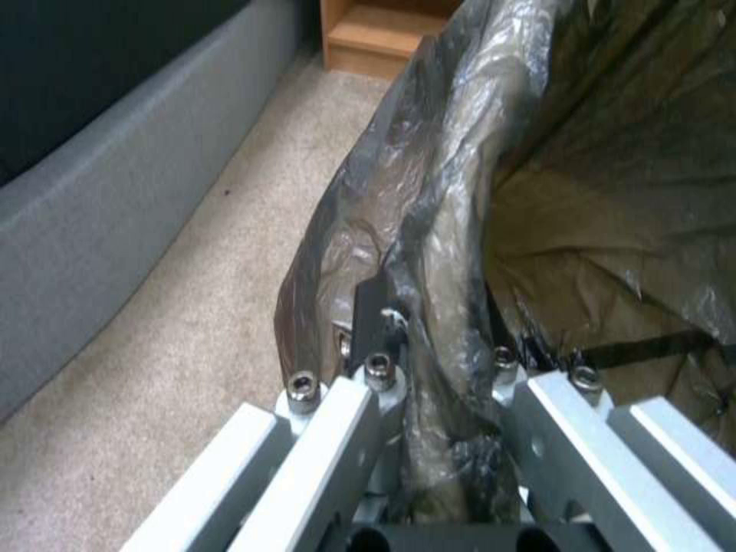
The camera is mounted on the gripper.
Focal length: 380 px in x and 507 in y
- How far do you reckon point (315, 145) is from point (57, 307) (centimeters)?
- roughly 49.2 centimeters
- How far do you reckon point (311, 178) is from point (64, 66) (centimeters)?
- roughly 38.9 centimeters
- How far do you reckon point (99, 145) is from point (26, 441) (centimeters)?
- roughly 28.5 centimeters
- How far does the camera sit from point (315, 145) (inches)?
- roughly 30.9 inches
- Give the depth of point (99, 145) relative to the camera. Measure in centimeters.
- roughly 46.0 centimeters
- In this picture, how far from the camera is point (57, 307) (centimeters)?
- roughly 46.1 centimeters
